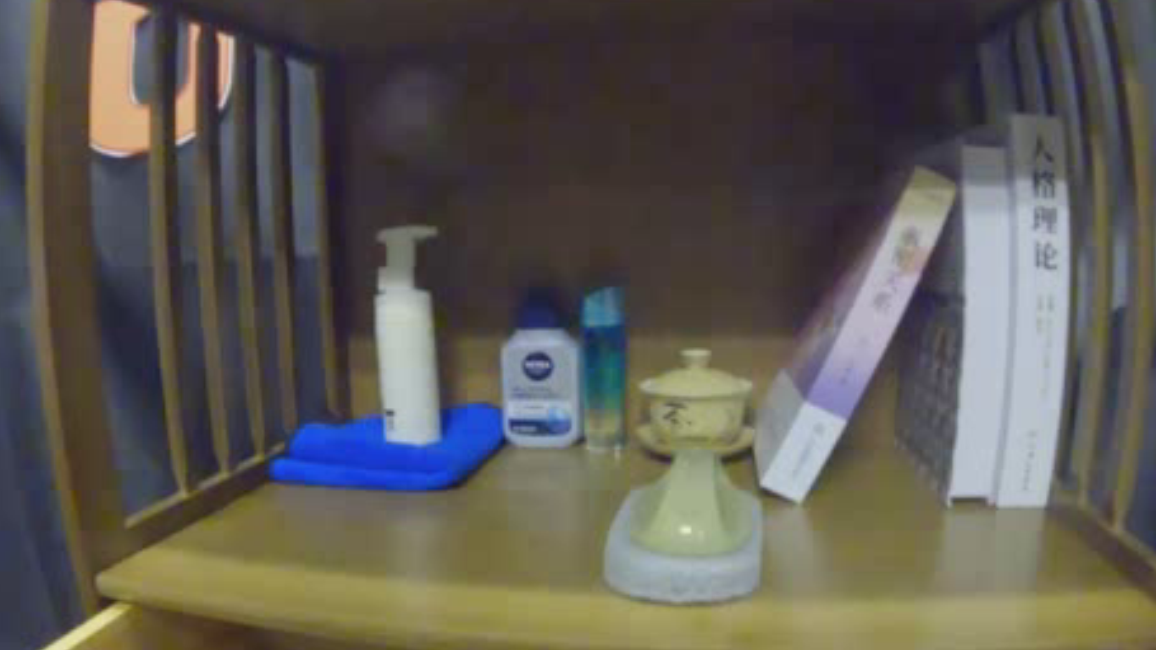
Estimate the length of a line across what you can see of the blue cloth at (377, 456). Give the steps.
True size ~ 16.9 cm
Edges: (270, 470), (502, 440)
Size in the image = sqrt((502 - 270)**2 + (470 - 440)**2) = 234 px
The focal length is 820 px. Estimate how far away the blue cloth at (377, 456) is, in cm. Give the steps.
Depth = focal length * true size / size in the image = 820 * 16.9 / 234 = 59.2 cm
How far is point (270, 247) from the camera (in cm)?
59.0
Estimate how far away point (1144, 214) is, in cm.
30.8
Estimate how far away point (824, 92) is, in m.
0.550
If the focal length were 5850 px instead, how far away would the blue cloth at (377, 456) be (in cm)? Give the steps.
Depth = focal length * true size / size in the image = 5850 * 16.9 / 234 = 422.5 cm
